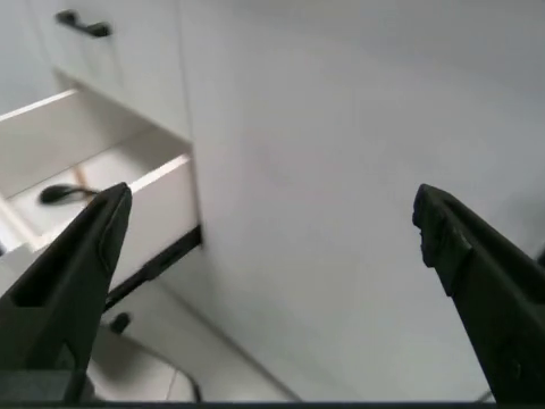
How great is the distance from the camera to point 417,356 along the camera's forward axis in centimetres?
39.2

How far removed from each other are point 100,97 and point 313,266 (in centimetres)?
51.4

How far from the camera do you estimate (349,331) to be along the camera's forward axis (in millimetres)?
448

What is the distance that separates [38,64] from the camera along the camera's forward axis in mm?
638

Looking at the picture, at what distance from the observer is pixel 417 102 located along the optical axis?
0.247 meters

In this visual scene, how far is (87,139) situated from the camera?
684mm

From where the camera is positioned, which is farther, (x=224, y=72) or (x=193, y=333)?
(x=193, y=333)

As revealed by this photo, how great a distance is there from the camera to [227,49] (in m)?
0.324

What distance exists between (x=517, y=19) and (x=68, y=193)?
2.117ft

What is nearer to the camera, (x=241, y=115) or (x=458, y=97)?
(x=458, y=97)

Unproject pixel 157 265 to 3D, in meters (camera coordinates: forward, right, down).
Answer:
(0.541, -0.173, 0.091)

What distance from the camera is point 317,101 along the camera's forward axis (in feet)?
0.971

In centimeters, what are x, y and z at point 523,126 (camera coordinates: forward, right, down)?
(21.7, 14.2, -4.4)

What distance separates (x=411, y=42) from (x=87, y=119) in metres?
0.619

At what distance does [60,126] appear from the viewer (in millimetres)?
644

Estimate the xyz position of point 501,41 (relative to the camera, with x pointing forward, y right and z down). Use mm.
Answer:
(201, 120, -86)

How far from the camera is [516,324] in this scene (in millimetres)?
79

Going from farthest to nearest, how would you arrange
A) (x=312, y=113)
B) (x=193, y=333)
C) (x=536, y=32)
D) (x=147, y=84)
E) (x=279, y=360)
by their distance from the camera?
(x=193, y=333)
(x=279, y=360)
(x=147, y=84)
(x=312, y=113)
(x=536, y=32)

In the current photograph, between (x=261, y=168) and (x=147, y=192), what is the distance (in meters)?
0.169

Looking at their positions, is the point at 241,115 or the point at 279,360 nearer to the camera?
the point at 241,115

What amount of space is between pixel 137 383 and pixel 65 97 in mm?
494

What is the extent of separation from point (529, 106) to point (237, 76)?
221 mm

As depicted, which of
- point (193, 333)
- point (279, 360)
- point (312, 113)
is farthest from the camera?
point (193, 333)
